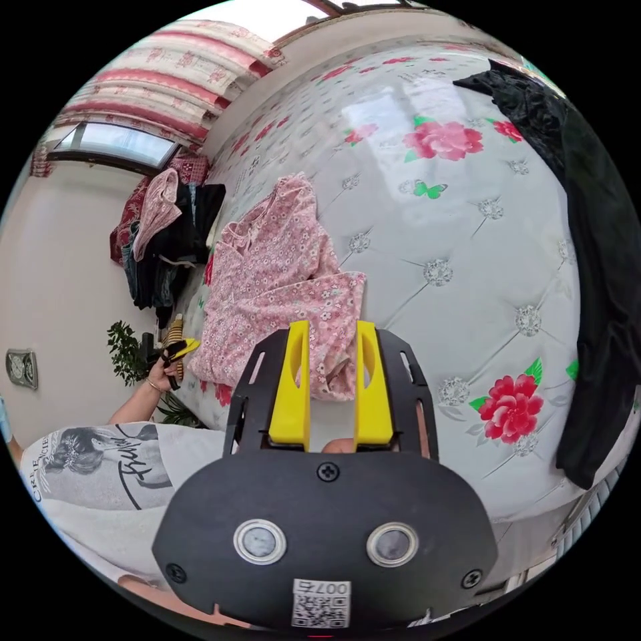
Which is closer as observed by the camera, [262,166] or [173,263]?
[262,166]

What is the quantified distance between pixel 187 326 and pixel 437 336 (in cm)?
90.7

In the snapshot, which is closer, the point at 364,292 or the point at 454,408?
the point at 454,408

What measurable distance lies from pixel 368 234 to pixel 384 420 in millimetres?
257

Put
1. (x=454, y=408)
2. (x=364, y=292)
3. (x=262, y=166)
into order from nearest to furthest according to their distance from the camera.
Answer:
1. (x=454, y=408)
2. (x=364, y=292)
3. (x=262, y=166)

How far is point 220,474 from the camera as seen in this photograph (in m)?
0.04

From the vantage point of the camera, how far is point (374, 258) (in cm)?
24.0

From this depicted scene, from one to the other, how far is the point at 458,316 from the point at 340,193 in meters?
0.28

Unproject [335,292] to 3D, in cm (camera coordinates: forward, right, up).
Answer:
(25.8, 2.1, 4.9)

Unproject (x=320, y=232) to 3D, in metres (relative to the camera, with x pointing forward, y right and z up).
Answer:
(0.277, 0.001, 0.151)

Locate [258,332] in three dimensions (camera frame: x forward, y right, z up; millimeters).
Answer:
(332, -114, -8)

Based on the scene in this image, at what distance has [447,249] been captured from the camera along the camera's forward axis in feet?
0.60

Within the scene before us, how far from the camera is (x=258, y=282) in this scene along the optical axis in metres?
0.37

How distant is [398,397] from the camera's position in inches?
2.74

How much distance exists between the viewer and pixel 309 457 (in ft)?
0.16

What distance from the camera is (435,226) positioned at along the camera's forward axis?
19.2 cm

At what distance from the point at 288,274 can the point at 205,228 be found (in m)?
0.59

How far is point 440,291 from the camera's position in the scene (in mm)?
188

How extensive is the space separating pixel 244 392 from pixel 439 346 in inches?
7.85

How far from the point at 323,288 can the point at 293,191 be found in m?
0.22

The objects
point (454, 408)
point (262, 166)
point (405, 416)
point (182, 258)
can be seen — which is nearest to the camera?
point (405, 416)

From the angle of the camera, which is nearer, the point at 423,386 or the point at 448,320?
the point at 423,386

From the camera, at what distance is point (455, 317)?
17.6cm
